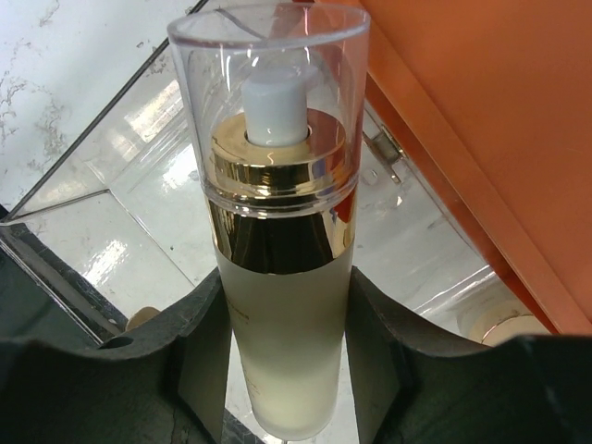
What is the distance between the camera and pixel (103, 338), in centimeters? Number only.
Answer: 31.7
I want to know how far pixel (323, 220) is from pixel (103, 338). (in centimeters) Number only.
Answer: 30.5
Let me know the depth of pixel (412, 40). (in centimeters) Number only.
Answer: 9.1
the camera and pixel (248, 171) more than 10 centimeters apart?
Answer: No
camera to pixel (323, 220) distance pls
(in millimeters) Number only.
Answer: 90
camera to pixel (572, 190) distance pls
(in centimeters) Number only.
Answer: 9.6
